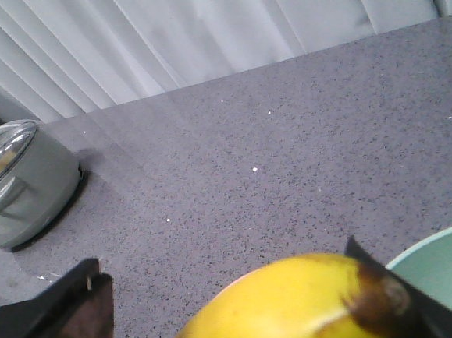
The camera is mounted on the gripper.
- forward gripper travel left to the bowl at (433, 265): 104mm
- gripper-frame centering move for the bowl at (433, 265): Right by 128mm; down by 61mm
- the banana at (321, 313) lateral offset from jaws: Right by 19mm
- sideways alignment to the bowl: Right by 128mm
